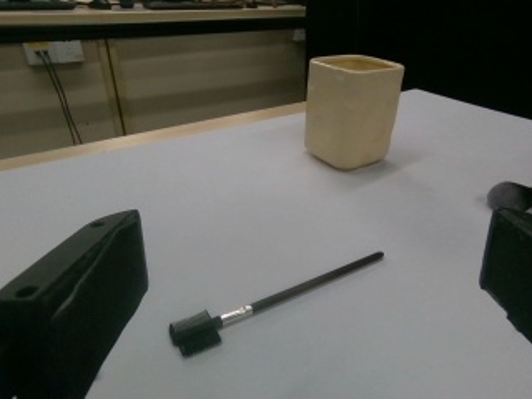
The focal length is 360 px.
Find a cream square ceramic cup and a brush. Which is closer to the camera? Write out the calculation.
Cream square ceramic cup: at (354, 82), depth ≈ 34.8 cm
Brush: at (195, 336), depth ≈ 20.9 cm
Compare the depths: 20.9 < 34.8
Answer: brush
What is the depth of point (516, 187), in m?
0.332
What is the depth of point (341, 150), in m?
0.387
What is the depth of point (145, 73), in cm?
143.9
